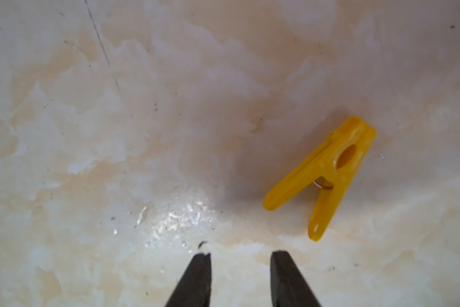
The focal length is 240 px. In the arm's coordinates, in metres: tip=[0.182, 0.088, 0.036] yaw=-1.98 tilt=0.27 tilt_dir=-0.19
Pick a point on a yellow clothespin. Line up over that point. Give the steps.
Yellow clothespin: pixel (329, 167)
Where the gripper would land: (249, 230)
Gap right in the image ~ 0.035 m
Gap up in the image ~ 0.037 m
Image right, in the arm's axes = (cos(yaw), sin(yaw)) = (cos(-1.98), sin(-1.98)) = (-0.398, -0.917)
Image up, in the arm's axes = (-sin(yaw), cos(yaw)) = (0.917, -0.398)
Move = gap right * image right + gap up * image up = 0.035 * (-0.398, -0.917) + 0.037 * (0.917, -0.398) = (0.020, -0.047) m
New position = tip + move = (0.182, 0.088) + (0.020, -0.047) = (0.202, 0.041) m
Distance to move = sqrt(0.020**2 + (-0.047)**2) = 0.051 m
Lined up already (within 0.02 m)? 0.051 >= 0.02, so no
